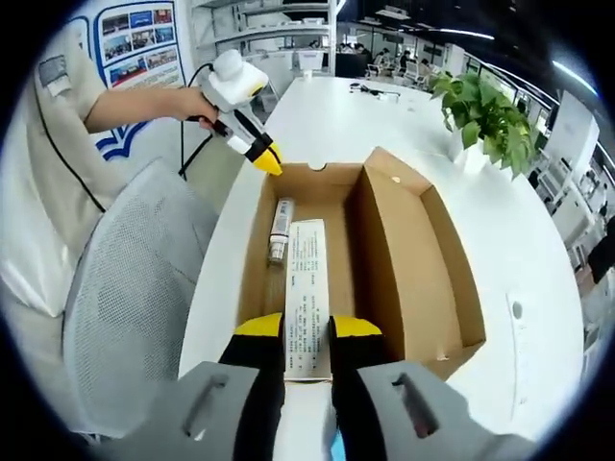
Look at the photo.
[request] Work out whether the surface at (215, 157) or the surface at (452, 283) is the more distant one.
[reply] surface at (215, 157)
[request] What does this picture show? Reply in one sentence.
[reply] A gripper with yellow tips holds a long white printed carton over an open cardboard box on a white table in an office, while a person at the left holds another yellow-tipped gripper.
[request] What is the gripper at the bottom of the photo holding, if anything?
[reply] A long white printed carton
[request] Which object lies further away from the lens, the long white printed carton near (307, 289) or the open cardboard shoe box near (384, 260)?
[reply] open cardboard shoe box
